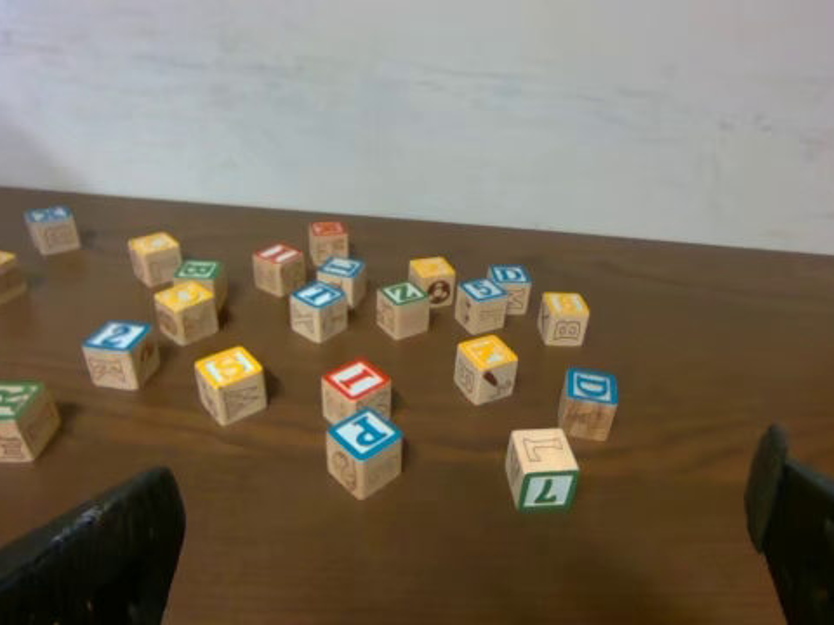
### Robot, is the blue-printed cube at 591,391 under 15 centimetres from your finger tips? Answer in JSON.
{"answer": false}

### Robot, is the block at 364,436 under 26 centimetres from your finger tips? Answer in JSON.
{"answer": true}

